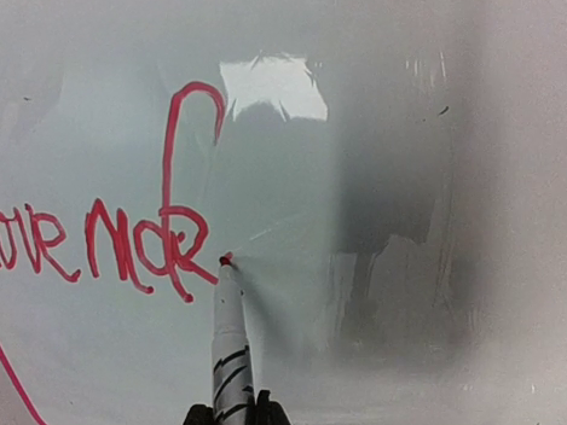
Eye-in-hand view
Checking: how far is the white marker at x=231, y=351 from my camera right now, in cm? That's 10.1 cm.
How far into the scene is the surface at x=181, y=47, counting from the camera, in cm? Depth: 10.9 cm.
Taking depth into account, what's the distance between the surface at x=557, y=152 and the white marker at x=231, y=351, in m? Around 0.106 m, point to point.
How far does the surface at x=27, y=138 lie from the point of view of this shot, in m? Approximately 0.130 m.
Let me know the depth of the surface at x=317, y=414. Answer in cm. It's 15.8 cm away.
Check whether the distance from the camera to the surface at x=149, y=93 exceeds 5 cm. Yes
